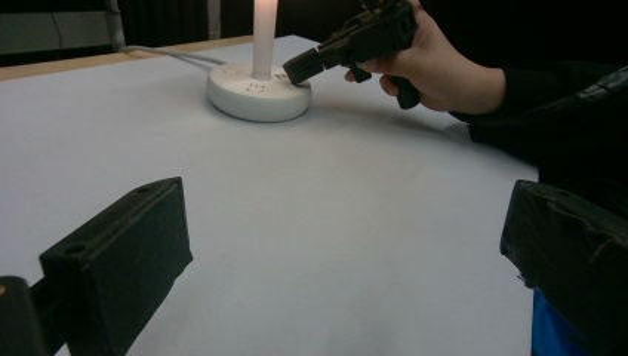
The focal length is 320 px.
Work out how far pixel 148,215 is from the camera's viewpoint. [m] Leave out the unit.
0.074

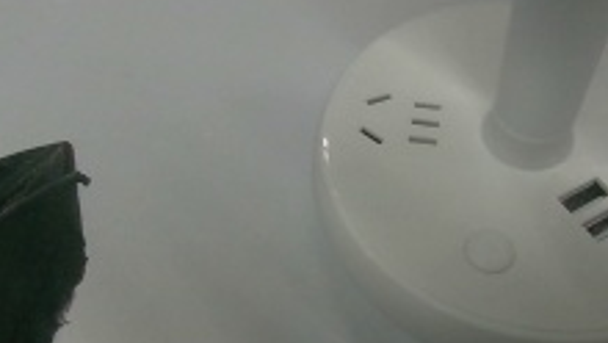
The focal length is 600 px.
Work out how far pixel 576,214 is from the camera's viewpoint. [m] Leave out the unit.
0.150

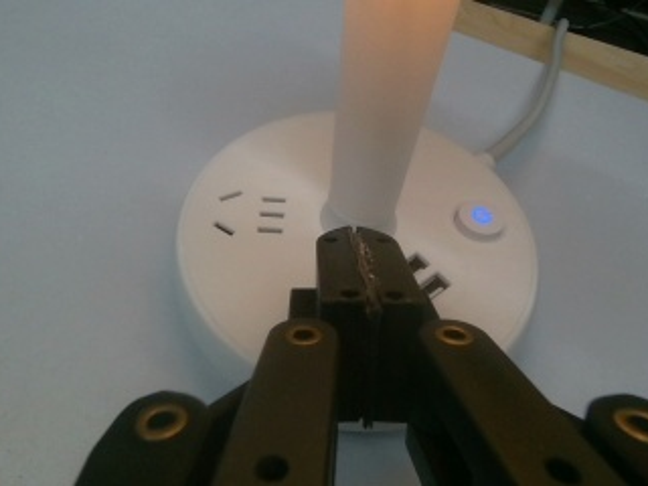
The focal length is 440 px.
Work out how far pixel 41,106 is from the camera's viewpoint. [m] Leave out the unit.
0.209

